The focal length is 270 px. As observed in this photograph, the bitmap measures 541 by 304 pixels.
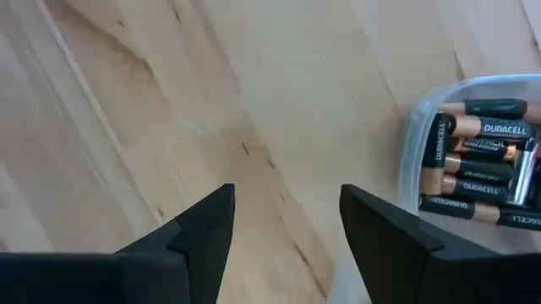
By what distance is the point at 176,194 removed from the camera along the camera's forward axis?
0.652 feet

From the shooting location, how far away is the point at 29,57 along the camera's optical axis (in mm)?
194

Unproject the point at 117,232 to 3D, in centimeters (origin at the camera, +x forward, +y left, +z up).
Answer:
(20.6, 11.5, -6.1)

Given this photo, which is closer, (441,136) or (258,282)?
(441,136)

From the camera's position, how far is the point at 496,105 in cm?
16.1

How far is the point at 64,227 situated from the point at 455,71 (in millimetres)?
300

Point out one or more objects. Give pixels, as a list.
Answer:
- clear plastic tub (415,134)

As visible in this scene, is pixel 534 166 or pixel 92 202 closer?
pixel 534 166

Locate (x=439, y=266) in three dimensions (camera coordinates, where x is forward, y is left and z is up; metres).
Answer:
(0.056, -0.035, -0.023)

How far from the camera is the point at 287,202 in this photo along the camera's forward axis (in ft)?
0.635

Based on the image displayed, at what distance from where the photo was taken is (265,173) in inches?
7.56

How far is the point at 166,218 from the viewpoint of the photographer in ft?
0.662

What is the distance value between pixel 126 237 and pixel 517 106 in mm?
274

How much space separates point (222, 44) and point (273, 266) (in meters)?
0.161

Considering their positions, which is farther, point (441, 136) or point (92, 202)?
point (92, 202)

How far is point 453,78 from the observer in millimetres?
176

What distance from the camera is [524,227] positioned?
0.171m

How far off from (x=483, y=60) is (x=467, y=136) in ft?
0.178
